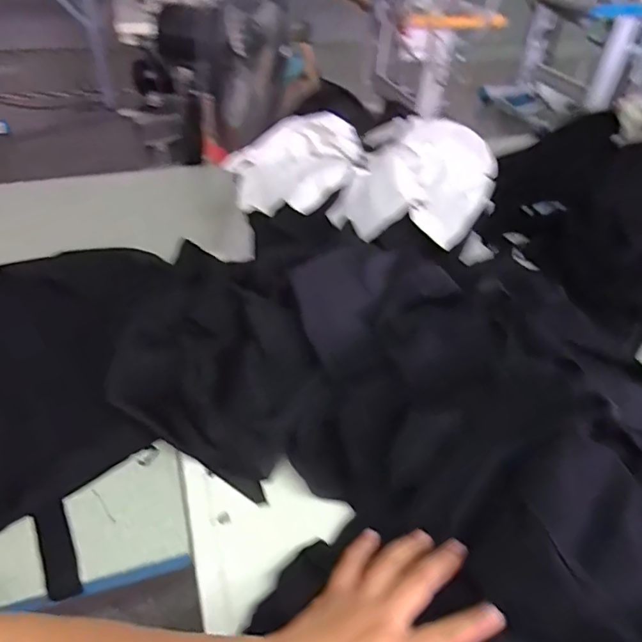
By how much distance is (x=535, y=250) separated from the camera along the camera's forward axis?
845mm

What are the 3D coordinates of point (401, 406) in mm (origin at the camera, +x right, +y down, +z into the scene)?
(76, 81, 470)

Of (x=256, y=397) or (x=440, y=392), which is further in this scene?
(x=256, y=397)

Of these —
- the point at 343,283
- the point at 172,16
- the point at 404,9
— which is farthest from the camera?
the point at 404,9

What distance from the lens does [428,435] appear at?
442mm

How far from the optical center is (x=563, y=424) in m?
0.393

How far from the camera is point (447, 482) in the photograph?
41.2 cm

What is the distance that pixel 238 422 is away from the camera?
51.4 cm

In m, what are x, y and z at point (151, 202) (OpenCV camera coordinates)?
(-0.358, -0.251, 1.056)

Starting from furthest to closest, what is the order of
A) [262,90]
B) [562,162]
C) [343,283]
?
[262,90], [562,162], [343,283]

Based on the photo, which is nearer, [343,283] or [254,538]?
[254,538]

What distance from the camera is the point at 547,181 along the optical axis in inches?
33.50

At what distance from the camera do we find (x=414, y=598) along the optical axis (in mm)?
364

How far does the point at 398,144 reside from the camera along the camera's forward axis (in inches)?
28.13

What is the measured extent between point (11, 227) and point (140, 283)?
1.715 feet

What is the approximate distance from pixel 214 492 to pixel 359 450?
0.490 feet

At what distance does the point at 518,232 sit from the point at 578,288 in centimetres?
16.4

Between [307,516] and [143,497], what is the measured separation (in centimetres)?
16.3

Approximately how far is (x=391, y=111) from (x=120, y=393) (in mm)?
558

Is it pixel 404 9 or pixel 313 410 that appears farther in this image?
pixel 404 9

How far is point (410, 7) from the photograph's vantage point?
2.490m

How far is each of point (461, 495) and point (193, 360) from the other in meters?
0.317

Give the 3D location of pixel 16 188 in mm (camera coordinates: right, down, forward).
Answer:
(-609, -266, 999)
